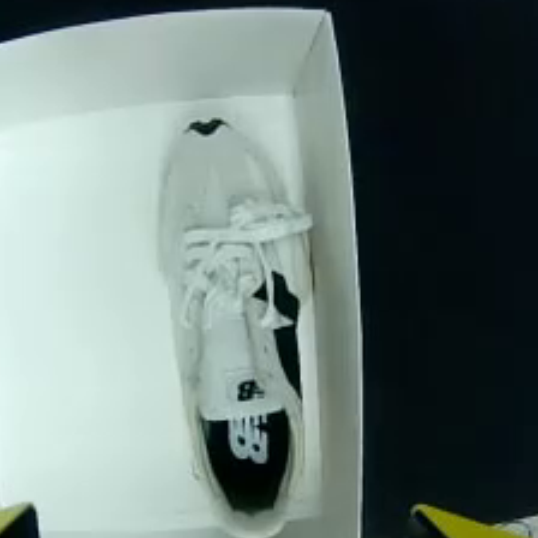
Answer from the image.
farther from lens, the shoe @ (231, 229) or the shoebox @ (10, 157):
The shoebox.
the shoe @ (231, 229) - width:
3.2 inches.
